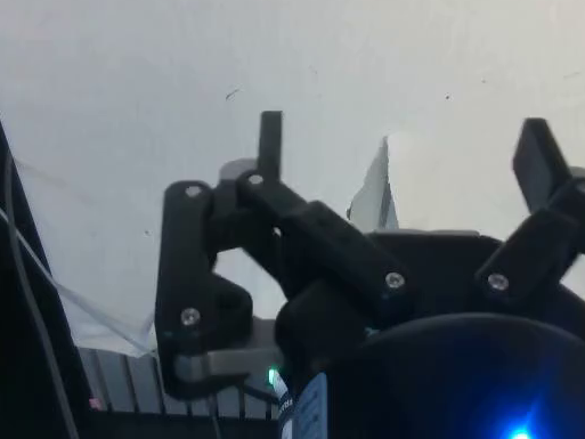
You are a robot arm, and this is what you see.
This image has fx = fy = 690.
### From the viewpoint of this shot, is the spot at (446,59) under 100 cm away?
yes

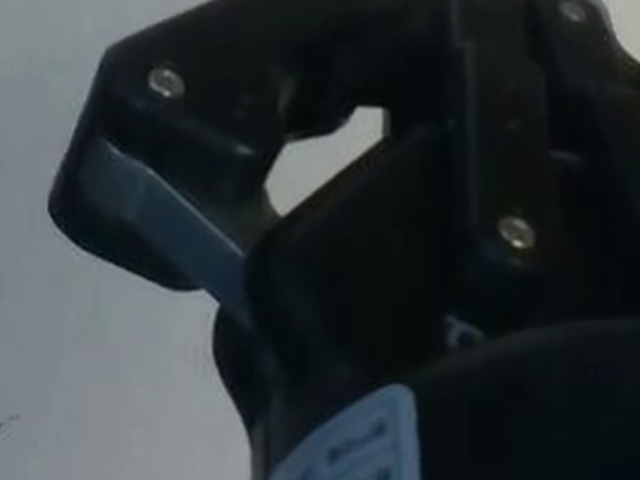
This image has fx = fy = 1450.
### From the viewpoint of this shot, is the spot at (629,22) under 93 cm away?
yes

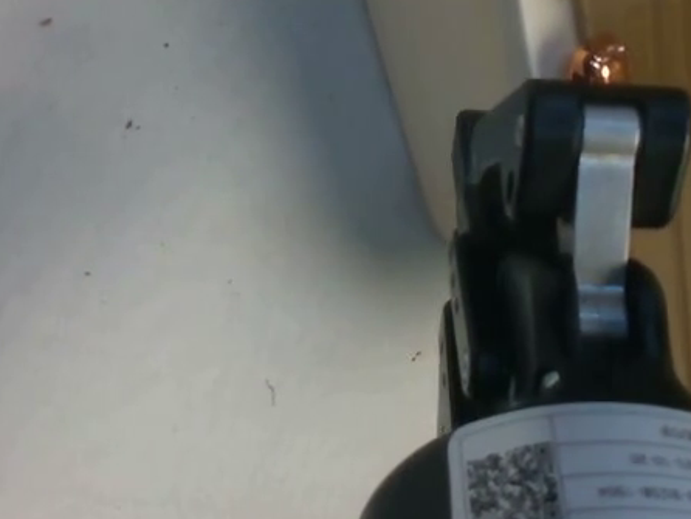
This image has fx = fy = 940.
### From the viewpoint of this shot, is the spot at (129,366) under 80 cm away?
yes

